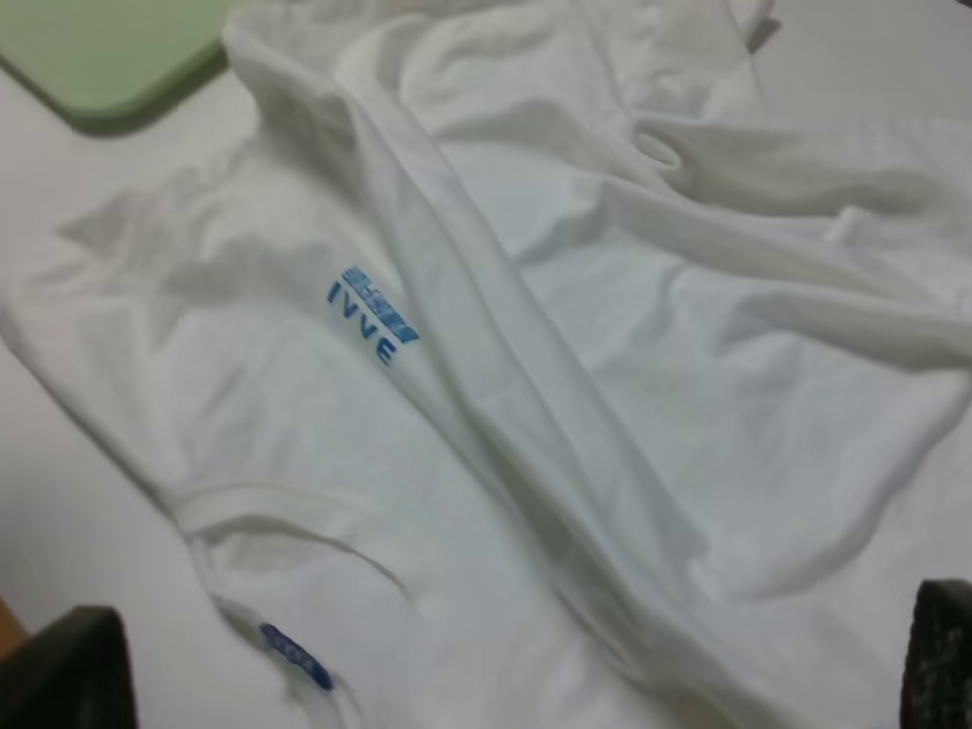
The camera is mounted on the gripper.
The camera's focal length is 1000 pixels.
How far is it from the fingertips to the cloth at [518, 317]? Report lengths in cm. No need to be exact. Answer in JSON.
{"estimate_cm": 29}
